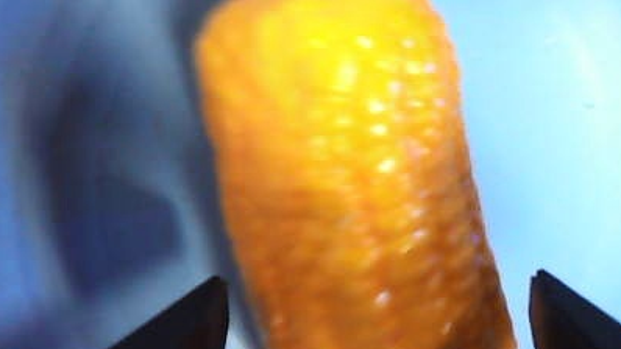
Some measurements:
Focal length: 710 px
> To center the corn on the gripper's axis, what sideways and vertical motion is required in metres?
0.006 to the left / 0.005 up
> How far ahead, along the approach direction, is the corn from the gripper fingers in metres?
0.007
